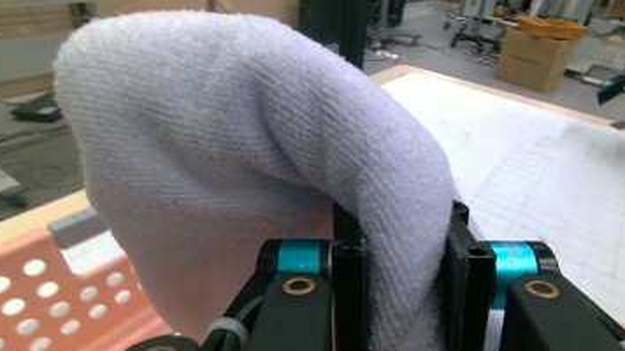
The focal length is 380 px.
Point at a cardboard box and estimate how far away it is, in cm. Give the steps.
Location: (534, 57)
Edge pixels: (500, 50), (563, 67)
Apparent span = sqrt((563 - 500)^2 + (67 - 50)^2) = 65 px
True span: about 45.6 cm
Depth = focal length * true span / apparent span = 380 * 45.6 / 65 = 266.6 cm
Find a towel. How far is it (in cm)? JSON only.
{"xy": [237, 130], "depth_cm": 8.4}
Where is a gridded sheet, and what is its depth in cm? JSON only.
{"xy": [569, 185], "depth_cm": 45.5}
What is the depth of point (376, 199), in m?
0.079
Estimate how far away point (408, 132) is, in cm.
8.3
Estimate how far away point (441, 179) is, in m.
0.086
